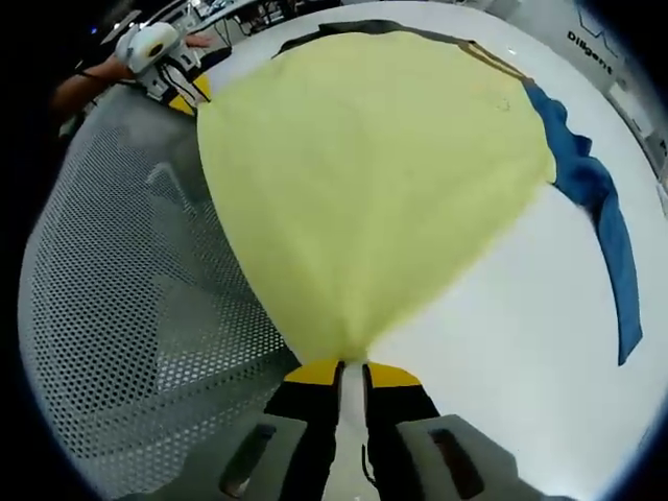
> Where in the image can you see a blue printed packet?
I can't tell, because I don't see any blue printed packet.
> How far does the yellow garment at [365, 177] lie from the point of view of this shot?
0.144 m
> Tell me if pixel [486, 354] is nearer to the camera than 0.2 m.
Yes
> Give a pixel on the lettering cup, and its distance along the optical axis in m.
I can't see the lettering cup here.
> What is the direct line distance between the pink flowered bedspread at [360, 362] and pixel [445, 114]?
I don't see a pink flowered bedspread.
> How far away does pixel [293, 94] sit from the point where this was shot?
0.181 m
